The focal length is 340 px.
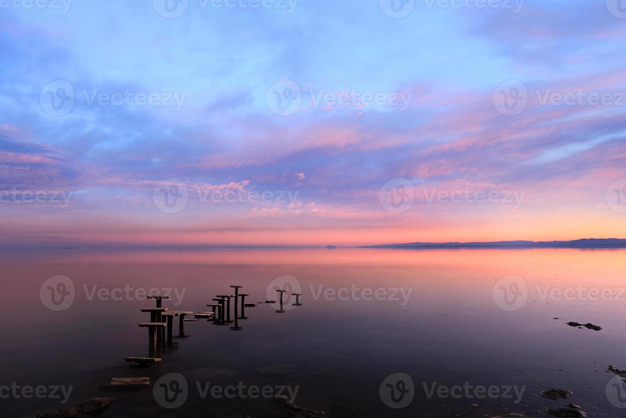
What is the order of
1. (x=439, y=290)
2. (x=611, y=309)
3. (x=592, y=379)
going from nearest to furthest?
1. (x=592, y=379)
2. (x=611, y=309)
3. (x=439, y=290)

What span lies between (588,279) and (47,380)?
66.7 meters

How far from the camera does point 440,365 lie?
1706cm

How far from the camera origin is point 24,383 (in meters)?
14.5

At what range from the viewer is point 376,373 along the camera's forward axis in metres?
16.0

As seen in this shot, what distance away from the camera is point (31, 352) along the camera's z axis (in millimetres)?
18703

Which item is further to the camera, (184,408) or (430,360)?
(430,360)

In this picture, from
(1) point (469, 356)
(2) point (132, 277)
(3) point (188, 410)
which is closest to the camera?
(3) point (188, 410)

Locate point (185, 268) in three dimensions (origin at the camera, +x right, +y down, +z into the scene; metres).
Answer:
(-28.38, 13.36, 76.88)

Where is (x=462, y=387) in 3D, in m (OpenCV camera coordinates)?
(6.30, 7.50, 14.52)

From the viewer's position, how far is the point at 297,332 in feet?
78.1

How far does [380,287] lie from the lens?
45.8 m

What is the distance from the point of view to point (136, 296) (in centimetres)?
3797

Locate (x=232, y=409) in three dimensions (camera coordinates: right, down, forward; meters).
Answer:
(-2.98, 7.39, 12.72)

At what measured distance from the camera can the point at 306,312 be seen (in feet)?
101

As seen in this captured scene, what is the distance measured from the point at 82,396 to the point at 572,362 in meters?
22.7

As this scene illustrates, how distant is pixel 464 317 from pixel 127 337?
2499cm

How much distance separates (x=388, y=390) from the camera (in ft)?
46.3

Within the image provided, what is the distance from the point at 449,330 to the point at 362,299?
1335 cm

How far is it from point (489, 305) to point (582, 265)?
210ft

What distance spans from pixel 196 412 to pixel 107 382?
5301mm

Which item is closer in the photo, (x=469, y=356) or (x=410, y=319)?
(x=469, y=356)

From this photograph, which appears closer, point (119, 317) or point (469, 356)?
point (469, 356)
